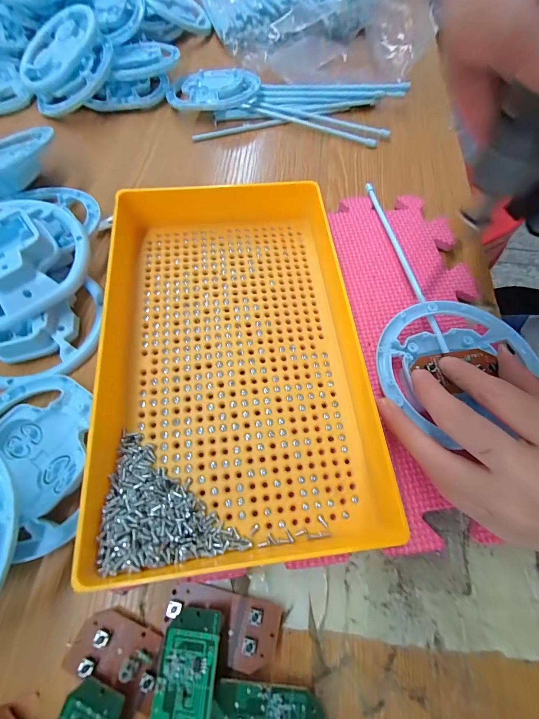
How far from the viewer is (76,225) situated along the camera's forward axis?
220mm

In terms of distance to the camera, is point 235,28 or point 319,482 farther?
point 235,28

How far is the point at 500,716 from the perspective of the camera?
0.411 feet

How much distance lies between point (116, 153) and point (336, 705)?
19.13 inches

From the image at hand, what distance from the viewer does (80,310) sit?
22.8 cm

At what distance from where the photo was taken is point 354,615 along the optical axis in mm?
142

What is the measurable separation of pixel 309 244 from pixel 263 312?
0.076m

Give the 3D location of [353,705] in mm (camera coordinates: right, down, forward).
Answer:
(42, 173, 126)

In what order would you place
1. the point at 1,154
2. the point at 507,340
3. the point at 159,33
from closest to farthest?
the point at 507,340
the point at 1,154
the point at 159,33

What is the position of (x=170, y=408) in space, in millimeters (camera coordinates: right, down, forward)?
(-61, 32, 176)

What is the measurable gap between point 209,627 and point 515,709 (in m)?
0.161

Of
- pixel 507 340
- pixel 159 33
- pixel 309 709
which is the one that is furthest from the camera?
pixel 159 33

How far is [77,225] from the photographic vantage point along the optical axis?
0.221 metres

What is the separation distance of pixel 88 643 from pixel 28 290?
0.207 m

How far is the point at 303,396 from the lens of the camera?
0.589ft

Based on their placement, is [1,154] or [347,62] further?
[347,62]

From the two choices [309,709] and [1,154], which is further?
[1,154]

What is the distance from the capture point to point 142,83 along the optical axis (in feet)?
1.141

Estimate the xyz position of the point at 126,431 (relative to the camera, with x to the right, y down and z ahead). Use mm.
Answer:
(-84, 44, 167)

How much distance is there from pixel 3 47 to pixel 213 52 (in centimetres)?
24.3

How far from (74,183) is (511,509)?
442 millimetres

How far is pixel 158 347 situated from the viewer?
195 millimetres

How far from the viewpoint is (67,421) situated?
0.588 ft
